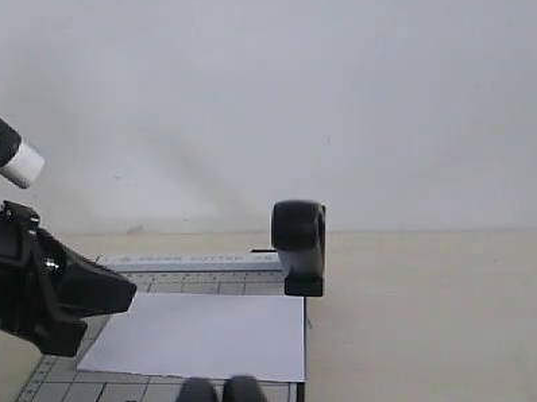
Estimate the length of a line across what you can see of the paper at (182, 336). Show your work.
True size ~ 14.4 cm
Opposite edges: (101, 334), (303, 339)
Size in pixels = sqrt((303 - 101)**2 + (339 - 334)**2) = 202 px
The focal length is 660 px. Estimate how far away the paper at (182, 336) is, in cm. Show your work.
Depth = focal length * true size / size in pixels = 660 * 14.4 / 202 = 47.0 cm
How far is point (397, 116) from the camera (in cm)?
63.1
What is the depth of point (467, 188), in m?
0.652
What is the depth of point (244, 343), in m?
0.450
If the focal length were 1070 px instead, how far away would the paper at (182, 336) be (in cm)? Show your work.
Depth = focal length * true size / size in pixels = 1070 * 14.4 / 202 = 76.3 cm
